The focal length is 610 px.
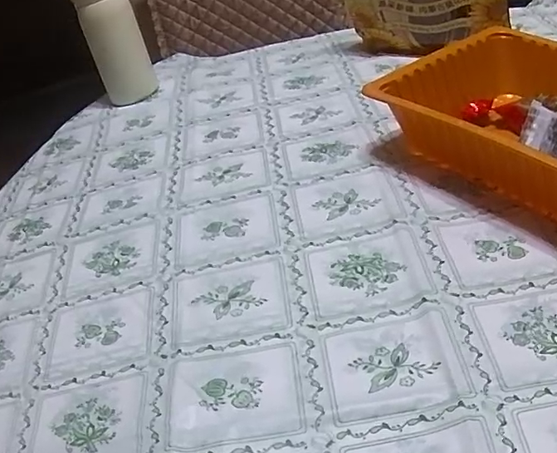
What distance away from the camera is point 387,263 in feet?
1.458

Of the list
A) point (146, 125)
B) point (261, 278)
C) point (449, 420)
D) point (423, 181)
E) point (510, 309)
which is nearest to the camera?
point (449, 420)

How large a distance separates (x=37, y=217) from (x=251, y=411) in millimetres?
370

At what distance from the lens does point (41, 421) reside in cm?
39.1

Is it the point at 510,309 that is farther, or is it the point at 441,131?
the point at 441,131

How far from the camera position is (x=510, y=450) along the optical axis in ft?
0.996

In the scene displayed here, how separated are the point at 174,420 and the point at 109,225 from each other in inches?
9.68

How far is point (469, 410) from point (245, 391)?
0.137 m

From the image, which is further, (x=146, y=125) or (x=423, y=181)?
(x=146, y=125)

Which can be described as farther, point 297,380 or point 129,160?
point 129,160

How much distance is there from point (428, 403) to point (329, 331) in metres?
0.088

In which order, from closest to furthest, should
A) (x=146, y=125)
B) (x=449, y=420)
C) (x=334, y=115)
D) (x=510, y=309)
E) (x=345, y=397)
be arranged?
(x=449, y=420) → (x=345, y=397) → (x=510, y=309) → (x=334, y=115) → (x=146, y=125)

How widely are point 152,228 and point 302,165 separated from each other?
147mm

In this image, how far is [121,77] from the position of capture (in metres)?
0.781

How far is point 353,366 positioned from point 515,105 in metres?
0.317

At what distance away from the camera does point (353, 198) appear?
517 mm

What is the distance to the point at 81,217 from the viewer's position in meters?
0.596

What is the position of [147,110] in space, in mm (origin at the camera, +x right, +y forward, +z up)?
(-160, 757, 148)

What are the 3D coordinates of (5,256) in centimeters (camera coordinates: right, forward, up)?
(-26.8, 57.3, -2.0)

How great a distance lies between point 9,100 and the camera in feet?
10.746

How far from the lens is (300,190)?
0.543 metres

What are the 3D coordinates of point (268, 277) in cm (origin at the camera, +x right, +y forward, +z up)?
(-0.7, 45.9, -3.7)

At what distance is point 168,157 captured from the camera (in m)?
0.647
